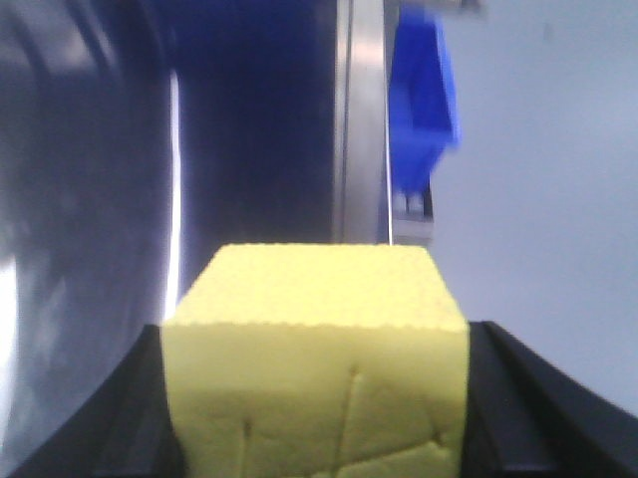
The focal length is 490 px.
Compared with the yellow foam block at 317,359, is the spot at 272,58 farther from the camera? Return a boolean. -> true
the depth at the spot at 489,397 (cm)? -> Estimated at 10.8cm.
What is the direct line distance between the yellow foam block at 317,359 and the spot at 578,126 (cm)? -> Straight line: 167.0cm.
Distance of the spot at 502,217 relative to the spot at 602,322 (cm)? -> Best guess: 34.4cm.
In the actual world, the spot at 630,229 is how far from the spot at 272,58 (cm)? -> Around 123.3cm, point to point.
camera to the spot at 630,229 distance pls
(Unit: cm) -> Around 129.4cm.
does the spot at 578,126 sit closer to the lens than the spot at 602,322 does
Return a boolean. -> false
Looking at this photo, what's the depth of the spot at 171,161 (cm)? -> 35.2cm or so.
